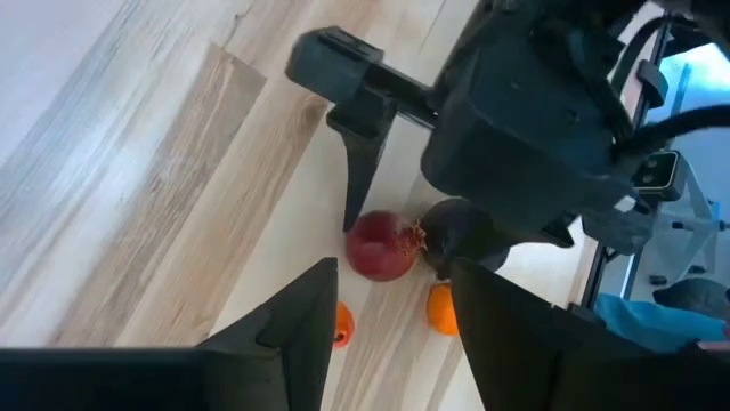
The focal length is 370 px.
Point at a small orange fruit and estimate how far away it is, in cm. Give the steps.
Position in the image: (439, 306)
Edges: (435, 285), (444, 333)
Span in pixels = sqrt((444 - 435)^2 + (333 - 285)^2) = 49 px
Actual span: about 3.6 cm
Depth = focal length * actual span / span in pixels = 370 * 3.6 / 49 = 27.2 cm
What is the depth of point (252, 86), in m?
0.240
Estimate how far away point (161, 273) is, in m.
0.214
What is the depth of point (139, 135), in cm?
21.1
